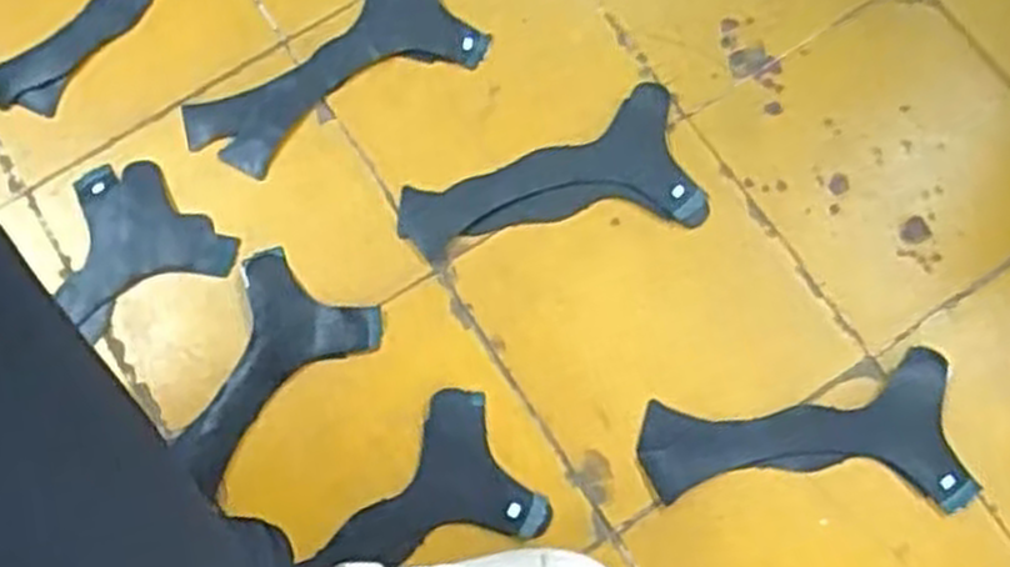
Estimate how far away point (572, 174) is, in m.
0.658
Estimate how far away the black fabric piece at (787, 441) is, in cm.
61.4
